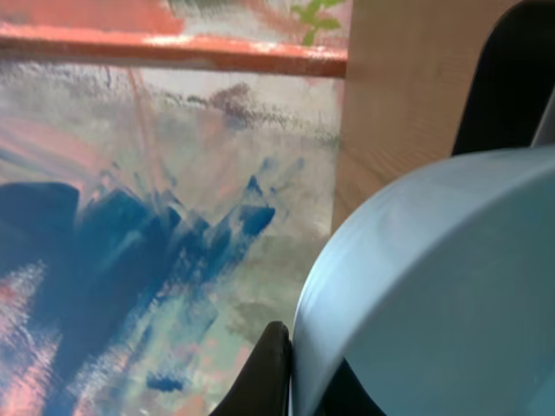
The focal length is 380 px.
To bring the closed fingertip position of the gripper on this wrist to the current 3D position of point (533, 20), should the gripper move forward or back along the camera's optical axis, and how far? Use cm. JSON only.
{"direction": "forward", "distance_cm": 6.4}

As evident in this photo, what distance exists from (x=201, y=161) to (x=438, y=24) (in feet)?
1.104

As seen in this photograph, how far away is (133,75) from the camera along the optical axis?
466 millimetres

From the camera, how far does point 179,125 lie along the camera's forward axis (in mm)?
495

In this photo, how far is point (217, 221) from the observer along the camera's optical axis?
0.555 metres

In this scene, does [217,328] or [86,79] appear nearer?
[86,79]

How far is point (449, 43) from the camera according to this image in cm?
26.9

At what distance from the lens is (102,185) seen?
0.509 meters

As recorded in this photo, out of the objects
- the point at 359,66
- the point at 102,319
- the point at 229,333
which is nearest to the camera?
the point at 359,66

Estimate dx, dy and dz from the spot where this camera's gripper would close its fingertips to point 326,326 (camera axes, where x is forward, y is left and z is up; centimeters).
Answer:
(-2.0, -0.6, 1.0)

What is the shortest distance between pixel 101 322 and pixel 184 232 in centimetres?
19.9

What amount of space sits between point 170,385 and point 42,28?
1.852 feet

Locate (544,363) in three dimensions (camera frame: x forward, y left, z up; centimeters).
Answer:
(12.6, -9.4, -5.5)

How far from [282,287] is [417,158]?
1.197 ft

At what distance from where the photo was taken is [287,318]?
64.3cm

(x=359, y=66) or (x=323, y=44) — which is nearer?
(x=359, y=66)

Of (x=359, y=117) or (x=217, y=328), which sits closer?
(x=359, y=117)

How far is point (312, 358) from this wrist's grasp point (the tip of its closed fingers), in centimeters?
2.3

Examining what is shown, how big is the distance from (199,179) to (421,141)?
316mm

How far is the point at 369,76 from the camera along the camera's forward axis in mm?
412

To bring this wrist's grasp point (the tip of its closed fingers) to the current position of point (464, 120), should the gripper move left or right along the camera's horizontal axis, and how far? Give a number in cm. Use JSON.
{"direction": "right", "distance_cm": 9.4}

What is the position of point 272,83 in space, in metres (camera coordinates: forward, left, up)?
(0.493, 0.006, 0.162)

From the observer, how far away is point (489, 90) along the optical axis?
18.2 centimetres

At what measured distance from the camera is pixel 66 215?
1.697 feet

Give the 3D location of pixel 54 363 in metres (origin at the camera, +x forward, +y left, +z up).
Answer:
(0.605, 0.350, -0.245)

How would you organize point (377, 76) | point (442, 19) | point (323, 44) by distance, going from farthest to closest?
point (323, 44), point (377, 76), point (442, 19)

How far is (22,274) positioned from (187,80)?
35.8 cm
